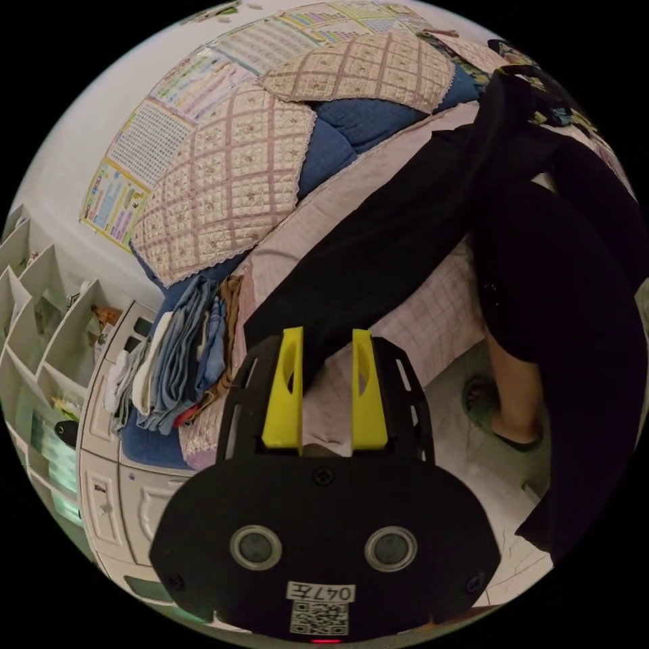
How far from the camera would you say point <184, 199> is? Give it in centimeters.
Somewhere near 92.7 centimeters.
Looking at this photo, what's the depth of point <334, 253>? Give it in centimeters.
About 57.8 centimeters.
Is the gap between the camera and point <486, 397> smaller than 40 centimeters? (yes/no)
no
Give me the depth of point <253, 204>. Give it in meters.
It's about 1.004 meters away.
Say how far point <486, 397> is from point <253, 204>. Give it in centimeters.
I get 194.6 centimeters.
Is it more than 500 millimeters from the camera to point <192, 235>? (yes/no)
yes
